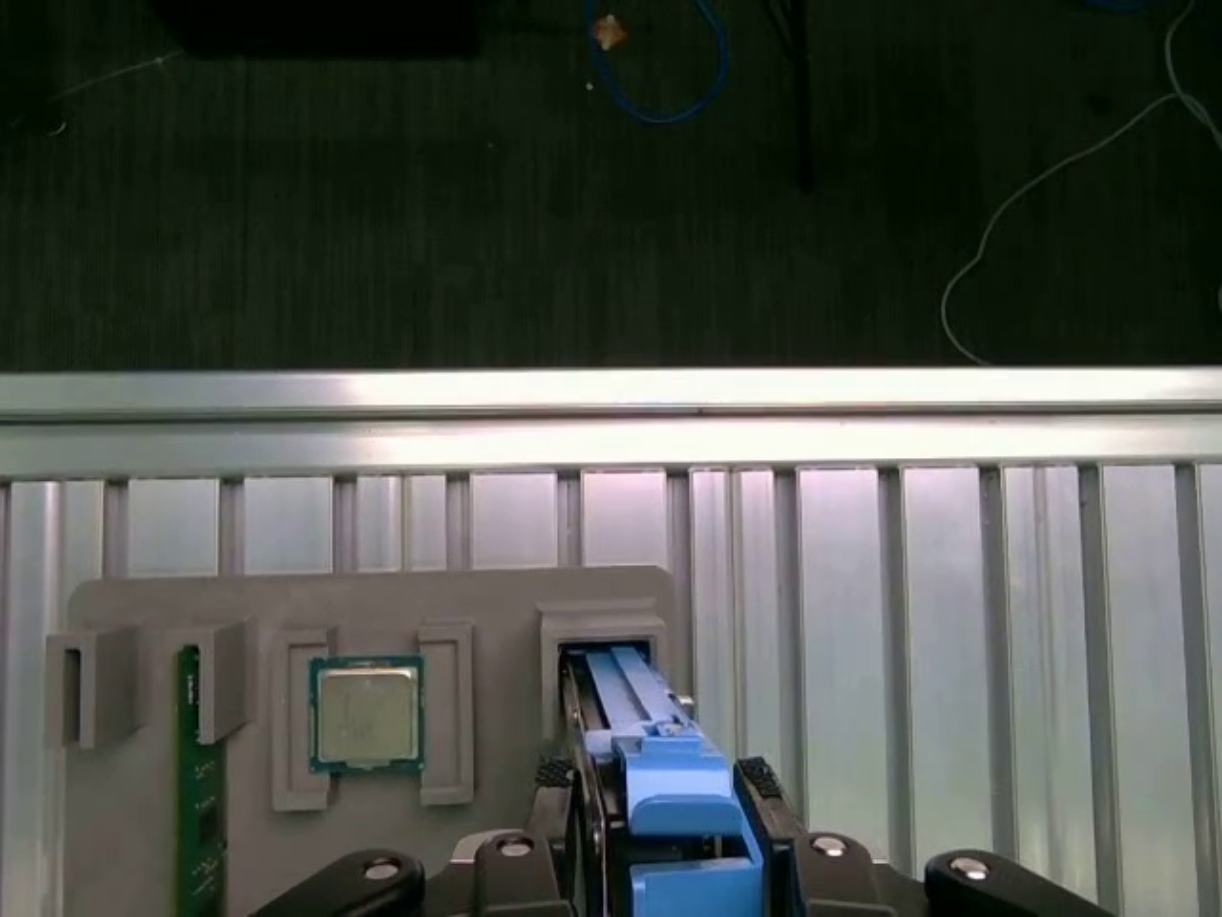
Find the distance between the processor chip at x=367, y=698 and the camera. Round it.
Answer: Roughly 24 cm.
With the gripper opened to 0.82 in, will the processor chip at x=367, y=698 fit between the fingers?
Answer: No.
